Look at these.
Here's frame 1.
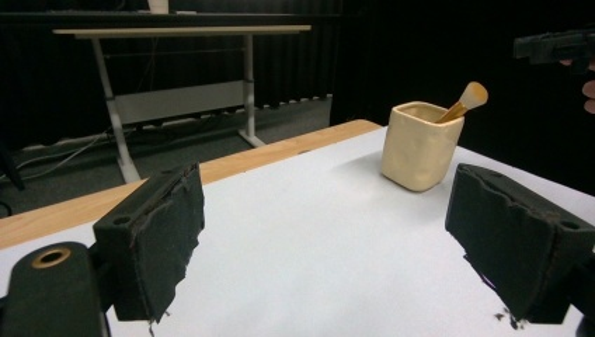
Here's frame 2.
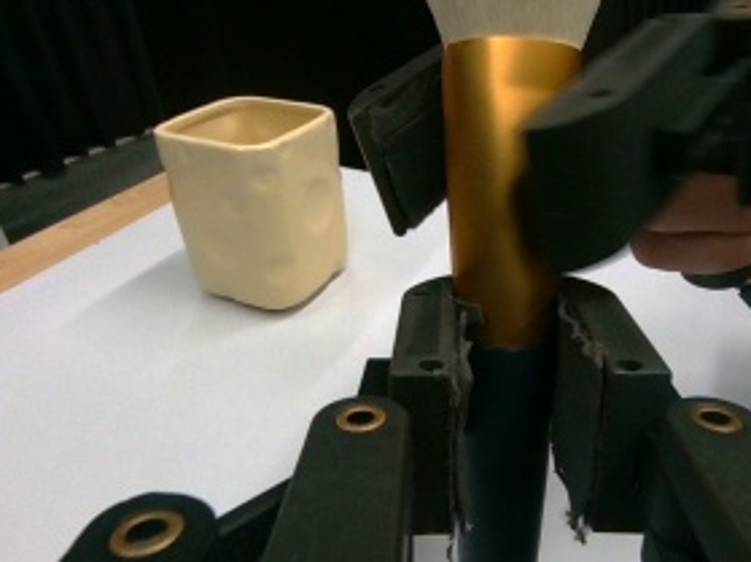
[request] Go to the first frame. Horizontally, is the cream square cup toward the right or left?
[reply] right
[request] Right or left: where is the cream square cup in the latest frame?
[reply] left
